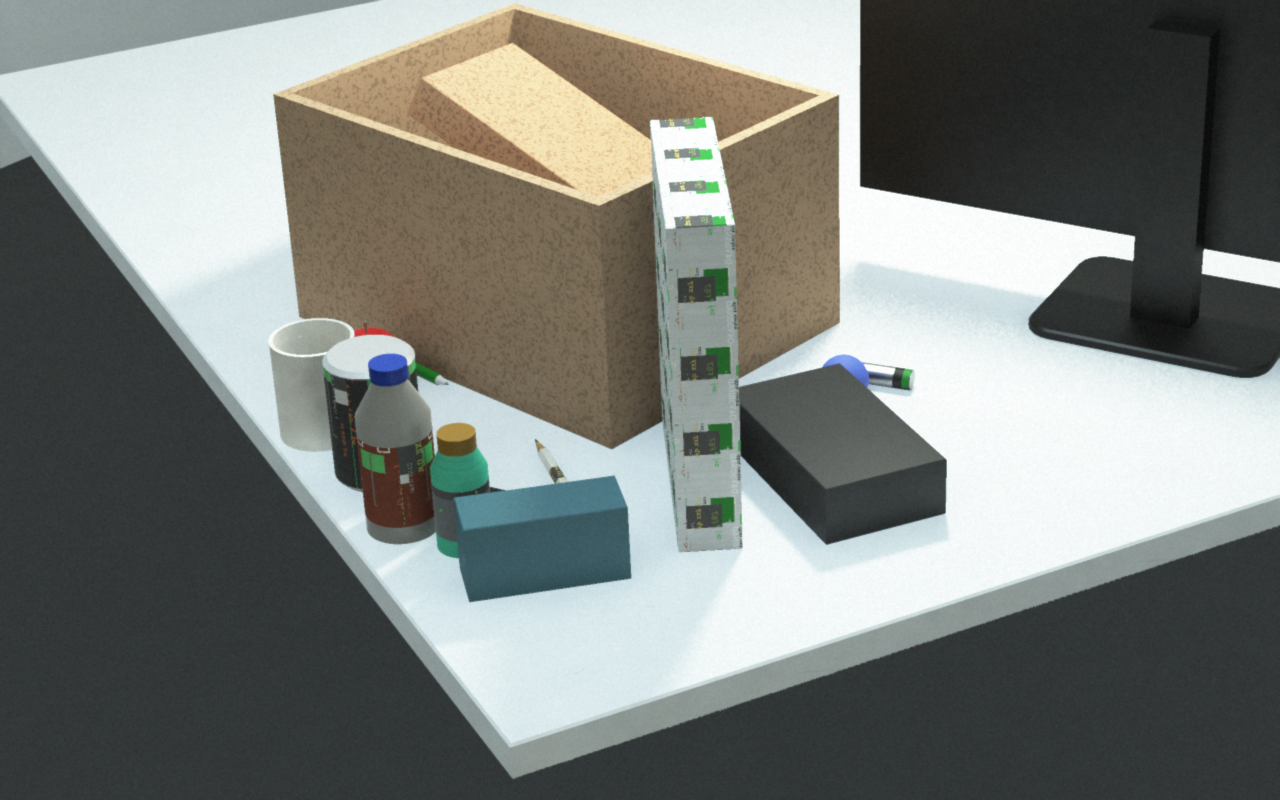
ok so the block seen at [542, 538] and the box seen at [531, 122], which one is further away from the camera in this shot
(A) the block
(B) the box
(B) the box

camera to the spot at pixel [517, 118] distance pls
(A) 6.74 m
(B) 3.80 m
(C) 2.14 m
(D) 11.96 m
(C) 2.14 m

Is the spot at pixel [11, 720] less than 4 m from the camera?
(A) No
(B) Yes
(B) Yes

